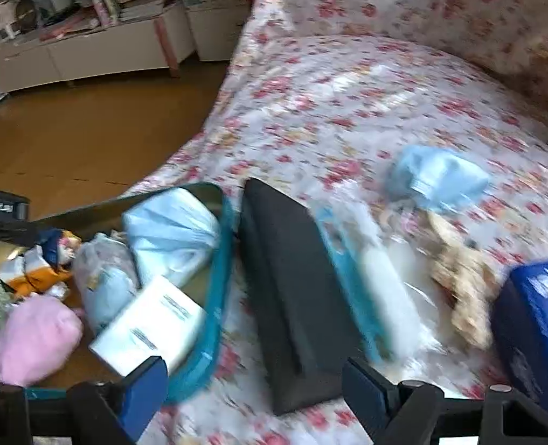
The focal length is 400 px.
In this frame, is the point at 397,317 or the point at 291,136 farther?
the point at 291,136

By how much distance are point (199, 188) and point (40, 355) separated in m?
0.195

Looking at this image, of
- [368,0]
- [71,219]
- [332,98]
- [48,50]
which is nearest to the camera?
[71,219]

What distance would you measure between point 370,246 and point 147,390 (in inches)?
8.53

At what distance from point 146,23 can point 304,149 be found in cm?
128.7

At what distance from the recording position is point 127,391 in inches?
3.42

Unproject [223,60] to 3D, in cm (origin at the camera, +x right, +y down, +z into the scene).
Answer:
(-19.9, -67.2, 155.8)

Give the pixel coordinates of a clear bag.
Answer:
[107, 277]

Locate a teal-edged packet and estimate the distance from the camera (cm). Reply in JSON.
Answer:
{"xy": [371, 283], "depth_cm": 26.4}

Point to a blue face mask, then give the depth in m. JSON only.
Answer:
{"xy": [172, 234], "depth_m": 0.302}

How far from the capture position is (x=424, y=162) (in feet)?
1.038

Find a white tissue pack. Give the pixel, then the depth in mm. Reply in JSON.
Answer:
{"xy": [150, 331], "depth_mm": 248}

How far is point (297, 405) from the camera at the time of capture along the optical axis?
218 mm

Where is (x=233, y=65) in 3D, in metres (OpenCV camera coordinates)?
(-0.072, -0.293, 0.708)

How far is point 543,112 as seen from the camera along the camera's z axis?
437 millimetres

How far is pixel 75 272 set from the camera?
305 millimetres

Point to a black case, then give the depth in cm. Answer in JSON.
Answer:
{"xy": [290, 288], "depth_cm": 22.6}

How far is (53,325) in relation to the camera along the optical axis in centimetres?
26.0

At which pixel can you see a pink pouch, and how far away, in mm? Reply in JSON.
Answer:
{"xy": [37, 337], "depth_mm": 252}

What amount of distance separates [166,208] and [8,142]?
1693 millimetres

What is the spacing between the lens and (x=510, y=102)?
0.463 metres

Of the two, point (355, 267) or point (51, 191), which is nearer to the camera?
point (355, 267)

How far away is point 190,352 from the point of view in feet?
0.838
